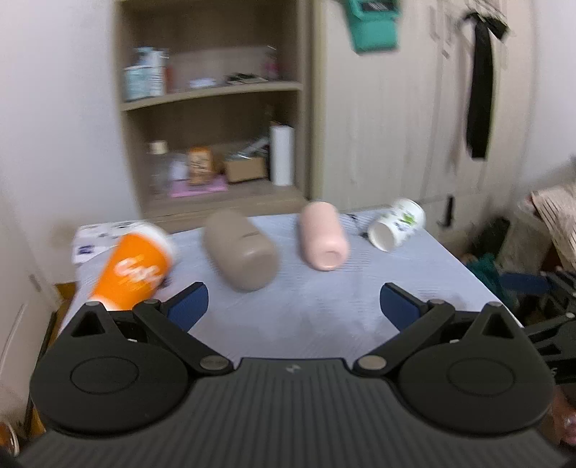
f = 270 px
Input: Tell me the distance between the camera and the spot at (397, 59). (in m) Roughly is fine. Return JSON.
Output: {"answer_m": 0.59}
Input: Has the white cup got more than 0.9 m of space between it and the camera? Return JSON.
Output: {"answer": false}
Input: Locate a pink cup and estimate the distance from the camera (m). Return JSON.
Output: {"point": [322, 239], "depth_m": 0.36}
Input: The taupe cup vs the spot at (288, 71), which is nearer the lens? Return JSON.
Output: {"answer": "taupe cup"}
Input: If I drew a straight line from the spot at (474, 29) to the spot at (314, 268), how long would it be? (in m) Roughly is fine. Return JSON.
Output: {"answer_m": 0.81}
